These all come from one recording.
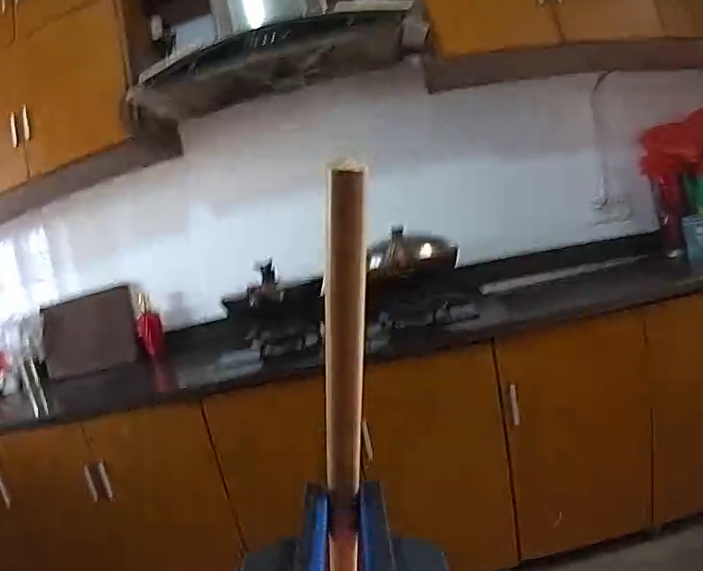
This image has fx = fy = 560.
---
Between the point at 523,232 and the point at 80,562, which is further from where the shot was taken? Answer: the point at 523,232
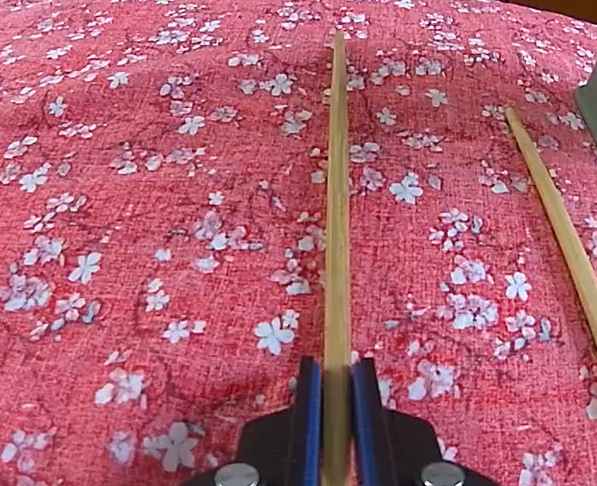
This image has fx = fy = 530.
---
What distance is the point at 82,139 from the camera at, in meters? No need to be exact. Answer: about 0.2 metres
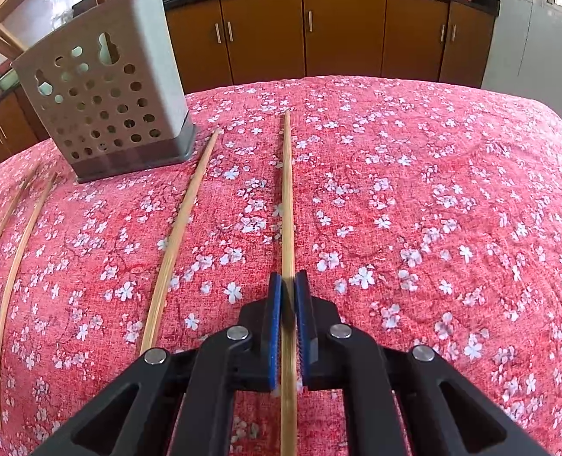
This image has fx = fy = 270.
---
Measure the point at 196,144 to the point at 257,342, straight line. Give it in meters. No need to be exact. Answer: about 0.2 metres
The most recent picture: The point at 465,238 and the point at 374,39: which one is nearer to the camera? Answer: the point at 465,238
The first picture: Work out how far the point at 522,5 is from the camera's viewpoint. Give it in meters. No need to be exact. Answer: about 1.4 metres
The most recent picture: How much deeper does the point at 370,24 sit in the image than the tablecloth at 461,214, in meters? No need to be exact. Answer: about 0.8 metres
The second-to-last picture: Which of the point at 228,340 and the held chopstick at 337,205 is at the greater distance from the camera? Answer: the held chopstick at 337,205
